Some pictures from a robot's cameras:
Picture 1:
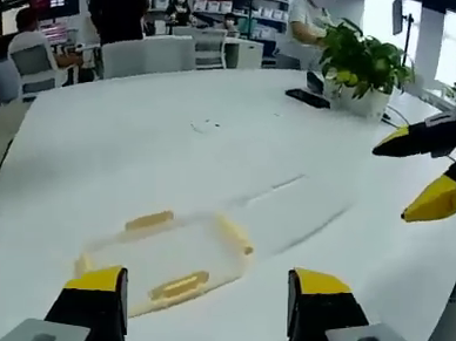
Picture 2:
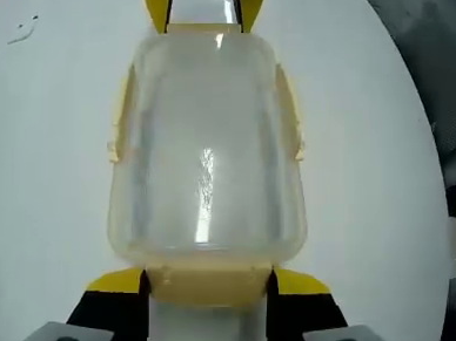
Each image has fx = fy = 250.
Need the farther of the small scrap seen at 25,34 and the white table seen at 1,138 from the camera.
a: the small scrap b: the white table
a
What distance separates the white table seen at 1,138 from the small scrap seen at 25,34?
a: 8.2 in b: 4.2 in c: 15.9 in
a
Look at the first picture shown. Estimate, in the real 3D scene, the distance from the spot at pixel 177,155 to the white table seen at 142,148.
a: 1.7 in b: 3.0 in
b
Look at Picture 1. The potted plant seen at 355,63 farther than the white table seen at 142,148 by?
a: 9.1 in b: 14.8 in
a
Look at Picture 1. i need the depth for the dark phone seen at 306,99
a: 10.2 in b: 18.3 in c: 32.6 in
c
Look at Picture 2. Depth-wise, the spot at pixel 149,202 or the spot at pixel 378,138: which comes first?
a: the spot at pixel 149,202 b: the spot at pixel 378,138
a
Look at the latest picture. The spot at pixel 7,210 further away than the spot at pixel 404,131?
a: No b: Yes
a
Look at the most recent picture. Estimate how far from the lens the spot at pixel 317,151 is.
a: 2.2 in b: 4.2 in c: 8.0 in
c
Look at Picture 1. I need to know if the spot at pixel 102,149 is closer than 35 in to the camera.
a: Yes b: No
a
